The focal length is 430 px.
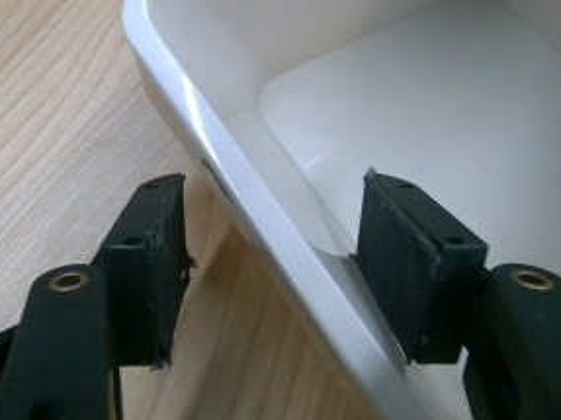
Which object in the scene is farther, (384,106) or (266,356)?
(384,106)

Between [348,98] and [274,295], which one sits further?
[348,98]

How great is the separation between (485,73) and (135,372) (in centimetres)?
16.3

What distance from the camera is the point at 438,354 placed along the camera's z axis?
0.08 meters

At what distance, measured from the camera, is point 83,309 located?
62 mm

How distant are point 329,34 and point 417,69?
0.124 ft

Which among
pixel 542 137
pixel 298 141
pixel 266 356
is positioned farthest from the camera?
pixel 542 137

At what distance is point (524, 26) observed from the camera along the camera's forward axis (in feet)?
0.60

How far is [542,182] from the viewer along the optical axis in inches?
5.93

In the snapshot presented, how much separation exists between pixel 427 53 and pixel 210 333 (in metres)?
0.13

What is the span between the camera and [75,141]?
0.13m

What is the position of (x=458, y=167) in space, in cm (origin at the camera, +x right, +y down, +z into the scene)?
(5.9, -1.4, 14.8)

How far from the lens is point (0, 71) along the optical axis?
0.14 meters

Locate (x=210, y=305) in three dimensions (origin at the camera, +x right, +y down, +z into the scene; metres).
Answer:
(-0.020, 0.027, 0.118)

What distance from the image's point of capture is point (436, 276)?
2.99 inches

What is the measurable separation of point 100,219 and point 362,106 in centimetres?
9.6

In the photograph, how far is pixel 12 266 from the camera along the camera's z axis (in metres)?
0.11

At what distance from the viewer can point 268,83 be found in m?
0.15

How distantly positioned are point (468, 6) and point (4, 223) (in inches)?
7.56

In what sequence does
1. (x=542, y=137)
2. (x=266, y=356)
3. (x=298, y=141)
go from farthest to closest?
(x=542, y=137) > (x=298, y=141) > (x=266, y=356)

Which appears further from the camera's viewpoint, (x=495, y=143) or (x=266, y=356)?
(x=495, y=143)

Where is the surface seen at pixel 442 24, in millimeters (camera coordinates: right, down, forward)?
(65, -75, 177)

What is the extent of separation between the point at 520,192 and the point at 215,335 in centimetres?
11.0
